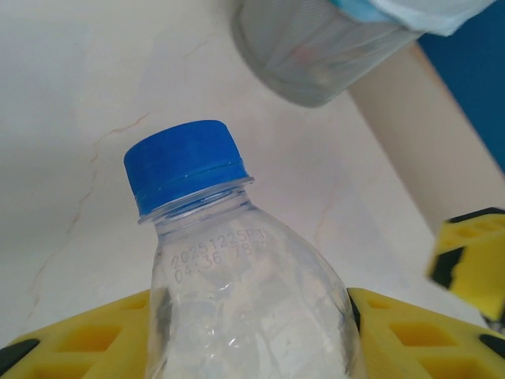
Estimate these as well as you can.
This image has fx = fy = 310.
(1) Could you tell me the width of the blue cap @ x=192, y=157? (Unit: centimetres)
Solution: 1.7 cm
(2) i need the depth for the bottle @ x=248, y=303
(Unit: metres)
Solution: 0.061 m
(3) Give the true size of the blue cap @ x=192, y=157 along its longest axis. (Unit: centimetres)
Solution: 2.8 cm
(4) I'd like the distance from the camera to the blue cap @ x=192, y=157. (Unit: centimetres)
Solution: 7.3 cm
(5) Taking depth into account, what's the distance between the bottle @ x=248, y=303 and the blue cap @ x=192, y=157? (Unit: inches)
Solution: 1.4 in
